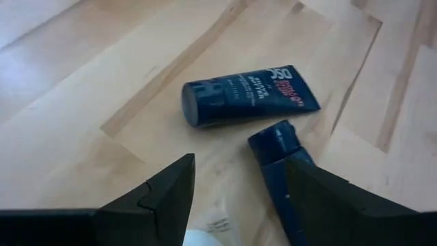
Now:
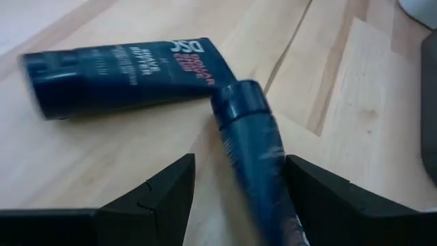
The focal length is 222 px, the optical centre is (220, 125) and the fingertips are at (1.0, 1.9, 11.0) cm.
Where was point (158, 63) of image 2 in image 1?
[266, 89]
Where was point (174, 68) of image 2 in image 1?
[276, 93]
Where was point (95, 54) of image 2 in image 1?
[230, 83]
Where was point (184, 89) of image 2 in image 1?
[284, 110]
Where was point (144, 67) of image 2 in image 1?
[259, 93]
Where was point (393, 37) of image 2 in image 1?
out of view
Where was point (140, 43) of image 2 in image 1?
[251, 72]
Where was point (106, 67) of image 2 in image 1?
[238, 93]
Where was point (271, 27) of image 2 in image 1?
[343, 56]
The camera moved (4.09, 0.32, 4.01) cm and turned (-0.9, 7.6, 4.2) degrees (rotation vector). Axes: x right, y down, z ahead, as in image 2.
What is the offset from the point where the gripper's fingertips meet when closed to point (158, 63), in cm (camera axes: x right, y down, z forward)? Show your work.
Same point in image 1: (266, 89)
Lens distortion: small
With the camera's turn undone = (266, 89) rotated by (0.9, -7.6, -4.2) degrees = (233, 84)
Shift in x = 233 − 158 = 75 px
Pixels from centre = 233 − 220 = 13 px
Depth = (focal length × move right − pixels from centre × move ahead) / shift = (222 × 4.09 − 13 × 4.01) / 75 = (907.98 − 52.13) / 75 = 855.85 / 75 = 11.4 cm
Right of the camera = (x − centre x) × depth / focal length = (158 − 220) × 11.4 / 222 = -3.2 cm
Down from the camera = (y − centre y) × depth / focal length = (63 − 125) × 11.4 / 222 = -3.2 cm
From the fingertips = (right, down, depth) − fingertips = (-3.2, -3.2, 11.4) − (1.0, 1.9, 11.0) = (-4.2, -5.1, 0.4) cm
Between the fingers? no
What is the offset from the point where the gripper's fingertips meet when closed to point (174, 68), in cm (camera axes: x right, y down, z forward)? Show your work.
Same point in image 1: (276, 93)
Lens distortion: small
With the camera's turn undone = (276, 93) rotated by (0.9, -7.6, -4.2) degrees = (243, 87)
Shift in x = 243 − 174 = 69 px
Pixels from centre = 243 − 220 = 23 px
Depth = (focal length × move right − pixels from centre × move ahead) / shift = (222 × 4.09 − 23 × 4.01) / 69 = (907.98 − 92.23) / 69 = 815.75 / 69 = 11.8 cm
Right of the camera = (x − centre x) × depth / focal length = (174 − 220) × 11.8 / 222 = -2.4 cm
Down from the camera = (y − centre y) × depth / focal length = (68 − 125) × 11.8 / 222 = -3.0 cm
From the fingertips = (right, down, depth) − fingertips = (-2.4, -3.0, 11.8) − (1.0, 1.9, 11.0) = (-3.4, -4.9, 0.8) cm
Between the fingers? no
